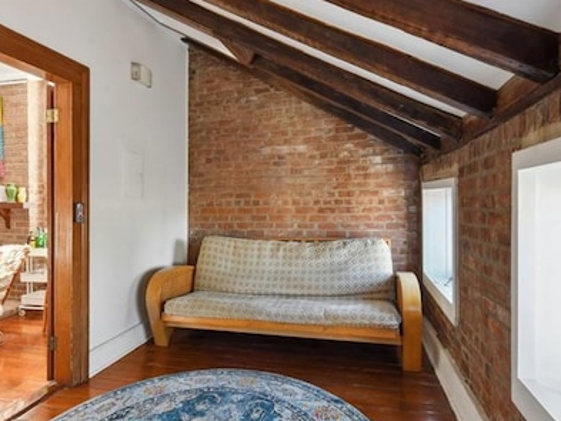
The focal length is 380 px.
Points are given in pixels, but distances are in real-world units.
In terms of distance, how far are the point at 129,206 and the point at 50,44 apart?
1.28 m

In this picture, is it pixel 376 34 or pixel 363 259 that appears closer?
pixel 376 34

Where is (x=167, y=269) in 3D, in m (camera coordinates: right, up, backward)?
(-1.03, -0.53, -3.35)

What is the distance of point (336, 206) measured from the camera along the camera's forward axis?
3.84m

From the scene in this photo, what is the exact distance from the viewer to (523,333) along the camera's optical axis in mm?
1403

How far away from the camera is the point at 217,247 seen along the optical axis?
12.0 ft

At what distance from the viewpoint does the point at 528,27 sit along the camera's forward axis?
114 centimetres

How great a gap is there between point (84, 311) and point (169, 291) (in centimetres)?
80

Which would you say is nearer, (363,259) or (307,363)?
(307,363)

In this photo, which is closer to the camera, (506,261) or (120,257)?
(506,261)

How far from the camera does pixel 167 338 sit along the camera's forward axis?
3.12m

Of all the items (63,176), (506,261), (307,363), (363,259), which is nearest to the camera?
(506,261)

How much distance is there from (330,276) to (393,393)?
1.15 meters

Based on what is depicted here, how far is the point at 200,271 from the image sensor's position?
358 cm

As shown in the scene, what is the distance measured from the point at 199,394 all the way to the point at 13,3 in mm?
2452

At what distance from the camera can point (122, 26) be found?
2844 mm

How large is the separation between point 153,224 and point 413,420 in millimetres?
2474

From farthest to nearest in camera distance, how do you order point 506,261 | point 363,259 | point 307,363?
point 363,259 → point 307,363 → point 506,261

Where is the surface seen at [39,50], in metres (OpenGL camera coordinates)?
(-1.40, 0.92, -2.07)

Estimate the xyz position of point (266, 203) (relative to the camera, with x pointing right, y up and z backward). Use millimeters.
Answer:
(-168, 76, -3964)

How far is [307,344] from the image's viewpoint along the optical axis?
10.7ft

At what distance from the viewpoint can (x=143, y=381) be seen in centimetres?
244

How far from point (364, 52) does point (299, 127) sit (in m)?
2.20
